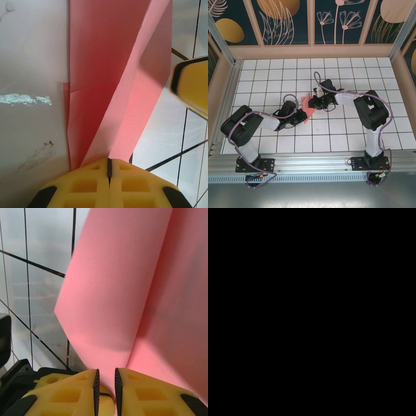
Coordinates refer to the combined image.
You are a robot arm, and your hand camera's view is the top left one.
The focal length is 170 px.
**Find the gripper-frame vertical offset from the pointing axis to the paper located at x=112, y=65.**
Up: 5.3 cm

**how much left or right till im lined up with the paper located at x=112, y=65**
Right: 0.1 cm

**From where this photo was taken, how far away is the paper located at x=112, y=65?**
8.3 cm

